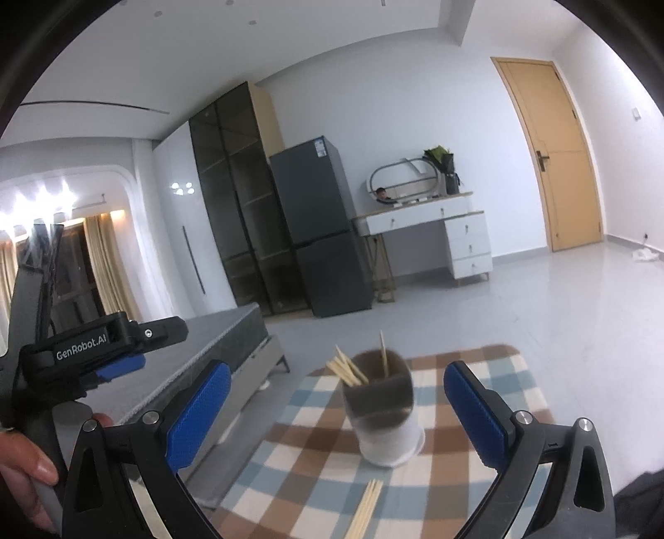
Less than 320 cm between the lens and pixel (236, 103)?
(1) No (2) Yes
2
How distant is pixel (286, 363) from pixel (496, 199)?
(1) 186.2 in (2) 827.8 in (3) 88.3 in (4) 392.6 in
3
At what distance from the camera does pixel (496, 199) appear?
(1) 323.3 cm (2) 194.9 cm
2
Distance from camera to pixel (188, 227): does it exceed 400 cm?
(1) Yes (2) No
2
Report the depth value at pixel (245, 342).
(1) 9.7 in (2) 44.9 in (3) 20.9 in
2
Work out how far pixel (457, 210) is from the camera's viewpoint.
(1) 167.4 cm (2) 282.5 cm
1
